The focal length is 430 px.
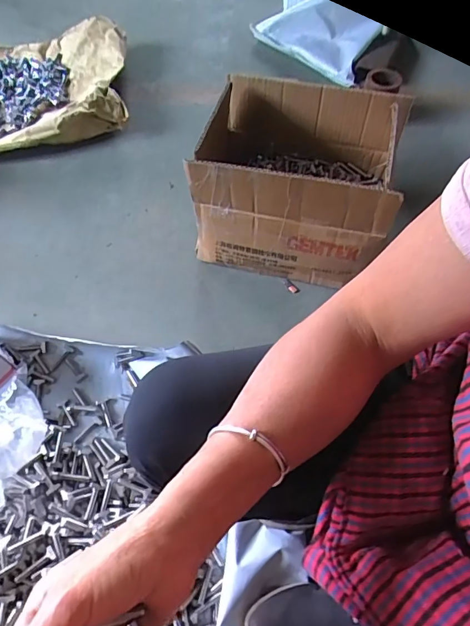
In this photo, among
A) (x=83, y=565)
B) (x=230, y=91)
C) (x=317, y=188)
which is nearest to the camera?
(x=83, y=565)

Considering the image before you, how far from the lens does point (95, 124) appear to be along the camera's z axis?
104.5 cm

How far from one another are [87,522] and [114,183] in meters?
0.731

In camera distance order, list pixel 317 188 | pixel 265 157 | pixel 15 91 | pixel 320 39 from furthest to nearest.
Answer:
pixel 320 39, pixel 15 91, pixel 265 157, pixel 317 188

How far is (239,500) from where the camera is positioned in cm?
29.0

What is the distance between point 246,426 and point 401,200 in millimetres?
449

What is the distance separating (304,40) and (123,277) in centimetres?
91.2

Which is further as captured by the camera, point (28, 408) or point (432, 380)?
point (28, 408)

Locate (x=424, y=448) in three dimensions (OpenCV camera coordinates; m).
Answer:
(0.152, 0.108, 0.342)

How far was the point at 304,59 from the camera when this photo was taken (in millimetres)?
1229

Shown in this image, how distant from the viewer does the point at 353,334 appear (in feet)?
1.094

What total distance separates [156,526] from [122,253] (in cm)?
73.4

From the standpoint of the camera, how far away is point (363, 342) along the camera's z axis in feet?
1.097

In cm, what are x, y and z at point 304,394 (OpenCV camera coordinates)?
(5.0, 5.9, 30.9)

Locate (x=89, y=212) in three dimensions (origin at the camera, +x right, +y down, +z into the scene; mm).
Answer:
(-332, -229, 973)

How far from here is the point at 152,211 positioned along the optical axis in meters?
0.971

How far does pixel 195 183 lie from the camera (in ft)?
2.261

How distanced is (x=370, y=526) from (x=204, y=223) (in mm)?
563

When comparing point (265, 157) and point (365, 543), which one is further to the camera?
point (265, 157)

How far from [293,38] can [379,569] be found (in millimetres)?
1330

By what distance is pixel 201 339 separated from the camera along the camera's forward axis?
82.0 cm

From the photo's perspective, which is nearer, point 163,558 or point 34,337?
point 163,558

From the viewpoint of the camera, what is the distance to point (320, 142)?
824mm
